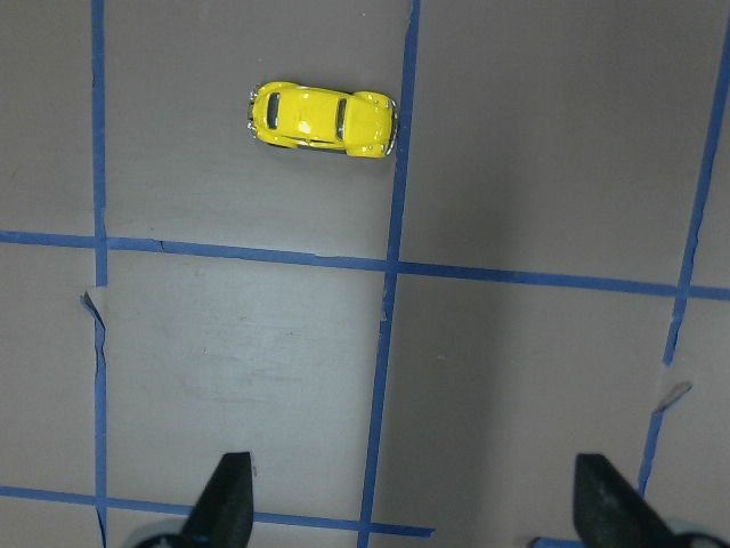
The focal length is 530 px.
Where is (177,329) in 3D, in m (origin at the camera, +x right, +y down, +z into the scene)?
(-0.164, 0.048, 0.450)

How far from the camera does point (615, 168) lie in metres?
0.421

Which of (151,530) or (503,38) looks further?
(151,530)

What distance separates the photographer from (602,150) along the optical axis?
1.374ft

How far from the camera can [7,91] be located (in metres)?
0.419

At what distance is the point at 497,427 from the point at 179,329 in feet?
0.941

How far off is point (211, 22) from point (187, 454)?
1.192 ft

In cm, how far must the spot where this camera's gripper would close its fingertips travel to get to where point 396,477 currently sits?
33.2

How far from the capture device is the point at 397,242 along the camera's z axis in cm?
43.5

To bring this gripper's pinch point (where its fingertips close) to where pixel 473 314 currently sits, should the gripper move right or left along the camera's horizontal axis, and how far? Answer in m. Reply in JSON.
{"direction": "right", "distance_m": 0.075}

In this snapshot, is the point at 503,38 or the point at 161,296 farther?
the point at 161,296

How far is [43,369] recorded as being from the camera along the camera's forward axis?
45.8cm

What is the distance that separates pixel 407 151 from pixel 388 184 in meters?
0.030

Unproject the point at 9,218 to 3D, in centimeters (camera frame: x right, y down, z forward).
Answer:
(-29.9, -4.5, 43.6)

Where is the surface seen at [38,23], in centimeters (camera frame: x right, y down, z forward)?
(-26.0, -19.6, 41.1)

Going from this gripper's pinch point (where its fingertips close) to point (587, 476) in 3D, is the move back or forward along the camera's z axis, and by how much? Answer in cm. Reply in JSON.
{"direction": "back", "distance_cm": 2.4}

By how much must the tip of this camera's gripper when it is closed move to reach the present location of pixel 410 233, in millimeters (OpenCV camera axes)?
(21, -91, 273)

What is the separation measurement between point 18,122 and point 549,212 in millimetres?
435

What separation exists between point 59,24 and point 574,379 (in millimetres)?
507

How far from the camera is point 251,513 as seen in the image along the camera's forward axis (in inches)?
5.74

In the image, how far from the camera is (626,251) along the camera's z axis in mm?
432

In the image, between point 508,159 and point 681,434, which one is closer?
point 508,159

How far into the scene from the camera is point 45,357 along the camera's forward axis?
1.496 feet

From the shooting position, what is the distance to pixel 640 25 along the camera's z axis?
1.323 feet

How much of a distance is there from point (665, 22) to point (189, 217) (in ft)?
1.325
